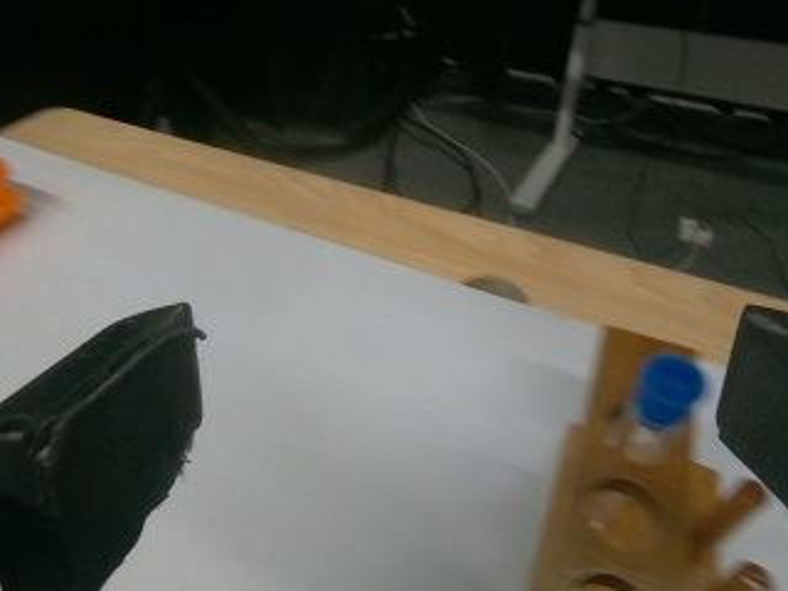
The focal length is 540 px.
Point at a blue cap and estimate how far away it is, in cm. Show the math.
Position in the image: (671, 387)
Opposite edges: (669, 355), (669, 427)
Size in the image = 427 - 355 = 72 px
Real size ≈ 1.9 cm
Distance = focal length × real size / size in the image = 540 × 1.9 / 72 = 14.2 cm
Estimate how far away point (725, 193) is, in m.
1.503
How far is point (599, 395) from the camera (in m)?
0.187
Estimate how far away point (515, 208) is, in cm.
145.2
